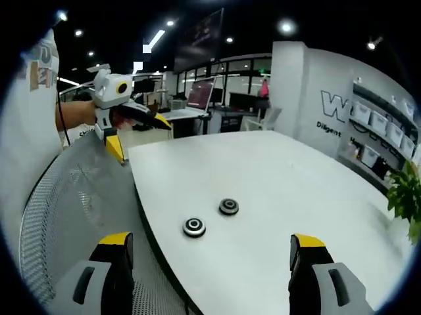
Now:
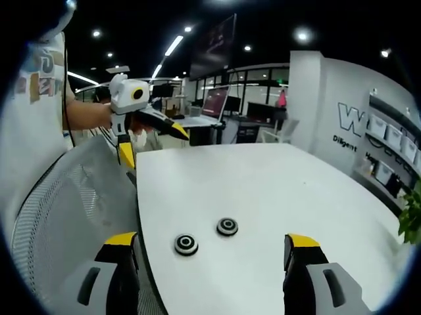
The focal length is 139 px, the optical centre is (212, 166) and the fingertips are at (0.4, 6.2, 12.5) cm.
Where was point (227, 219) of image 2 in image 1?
[228, 200]
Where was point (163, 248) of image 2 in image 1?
[173, 232]
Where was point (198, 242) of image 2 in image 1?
[205, 224]
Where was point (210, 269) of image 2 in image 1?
[220, 248]
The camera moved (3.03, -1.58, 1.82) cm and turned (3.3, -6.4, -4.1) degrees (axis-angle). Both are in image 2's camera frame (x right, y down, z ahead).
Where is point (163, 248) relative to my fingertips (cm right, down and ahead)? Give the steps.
Same point in image 1: (173, 232)
Lens distortion: too large to triangulate
Estimated depth ≈ 21.2 cm
Right of the camera ≈ -8.9 cm
Down from the camera ≈ 15.0 cm
From the fingertips = (right, down, depth) − fingertips = (-8.9, 15.0, 21.2) − (0.4, 6.2, 12.5) = (-9.3, 8.8, 8.7) cm
Between the fingers? no
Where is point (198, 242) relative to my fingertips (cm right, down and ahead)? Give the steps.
Same point in image 1: (205, 224)
Lens distortion: significant, but it mostly cancels in the depth
With the camera's turn undone = (205, 224) rotated by (-3.3, 6.4, 4.1) degrees = (216, 233)
Parallax in x = 216 − 198 = 18 px
Pixels from centre = 216 − 212 = 4 px
Depth = (focal length × move right − pixels from centre × move ahead) / parallax = (139 × 3.03 − 4 × 1.82) / 18 = (421.17 − 7.28) / 18 = 413.89 / 18 = 23.0 cm
Right of the camera ≈ -2.5 cm
Down from the camera ≈ 14.2 cm
From the fingertips = (right, down, depth) − fingertips = (-2.5, 14.2, 23.0) − (0.4, 6.2, 12.5) = (-2.9, 8.0, 10.5) cm
Between the fingers? no
